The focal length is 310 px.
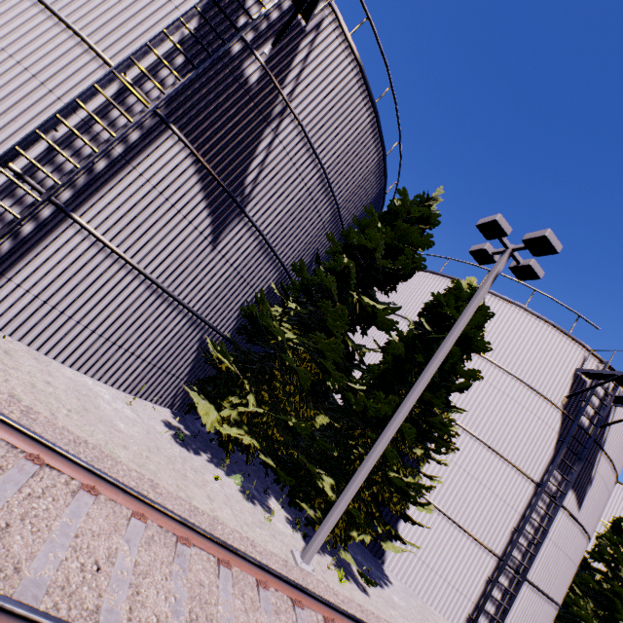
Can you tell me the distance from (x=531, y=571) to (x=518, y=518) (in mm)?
2057

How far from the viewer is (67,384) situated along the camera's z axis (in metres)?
6.65

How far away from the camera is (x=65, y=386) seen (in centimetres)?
652

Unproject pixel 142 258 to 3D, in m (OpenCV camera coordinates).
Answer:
(-4.21, -1.32, 7.76)

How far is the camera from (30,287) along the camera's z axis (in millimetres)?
6730

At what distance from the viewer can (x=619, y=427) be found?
544 inches

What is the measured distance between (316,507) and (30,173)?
11002 mm

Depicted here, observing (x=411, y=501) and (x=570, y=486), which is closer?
(x=411, y=501)

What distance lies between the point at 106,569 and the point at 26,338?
18.9ft

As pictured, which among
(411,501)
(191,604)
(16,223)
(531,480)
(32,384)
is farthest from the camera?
(531,480)

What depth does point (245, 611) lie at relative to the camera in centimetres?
433

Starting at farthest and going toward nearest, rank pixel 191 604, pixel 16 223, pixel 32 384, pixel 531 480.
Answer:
pixel 531 480, pixel 16 223, pixel 32 384, pixel 191 604

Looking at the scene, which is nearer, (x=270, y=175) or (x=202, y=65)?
(x=202, y=65)

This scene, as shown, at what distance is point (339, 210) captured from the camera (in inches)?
460

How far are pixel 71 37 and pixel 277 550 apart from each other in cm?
1203

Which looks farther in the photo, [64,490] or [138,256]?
[138,256]

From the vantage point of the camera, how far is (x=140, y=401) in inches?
342

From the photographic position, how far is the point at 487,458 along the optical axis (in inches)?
484

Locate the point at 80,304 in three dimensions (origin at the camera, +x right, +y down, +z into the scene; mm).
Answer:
(-5390, -170, 7262)

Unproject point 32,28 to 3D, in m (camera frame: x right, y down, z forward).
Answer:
(-5.90, -5.99, 6.59)

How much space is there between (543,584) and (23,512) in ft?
56.7

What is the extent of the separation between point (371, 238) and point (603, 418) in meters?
12.3

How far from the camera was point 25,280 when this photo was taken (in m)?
6.68
